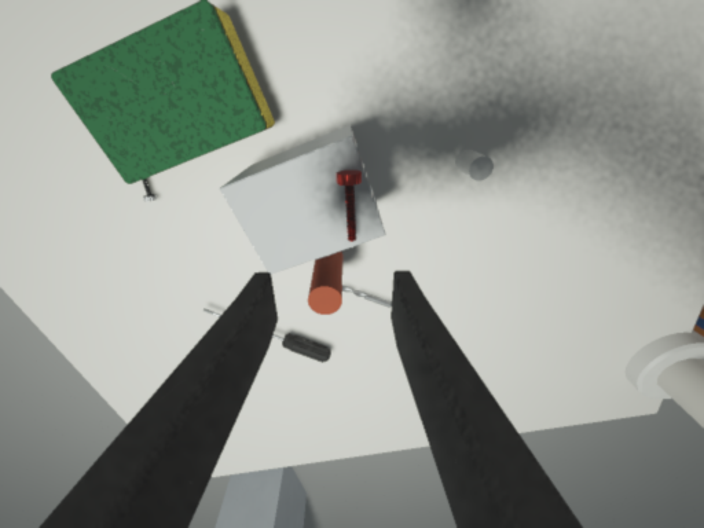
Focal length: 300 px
Q1. As seen in the photo, which lies farther from the camera: the screwdriver @ [299, 345] or the sponge @ [167, 92]?
A1. screwdriver

Q2. I'd like the distance from the camera to the cylinder @ [326, 285]. Report lengths in cm. Just the number.
A2. 22

Q3. The box @ [303, 202] nearer to the lens than the cap @ [475, 164]? Reply YES or NO.
A3. YES

Q4. The screwdriver @ [299, 345] and the box @ [303, 202]: distance (cm)? Just the number.
A4. 18

Q5. Could you check if the bolt @ [349, 180] is closer to the camera than 8 cm? Reply YES or NO.
A5. NO

Q6. distance from the cylinder @ [326, 285] to the spot at pixel [2, 303] (cm)? Just the number.
A6. 142

Q7. If I'm looking through this camera, how far away is the spot at pixel [15, 292] (cm)? Just the number.
A7. 30

Q8. How far from the cap @ [475, 164] is the bolt @ [349, 180] (cm)? Just the number.
A8. 11

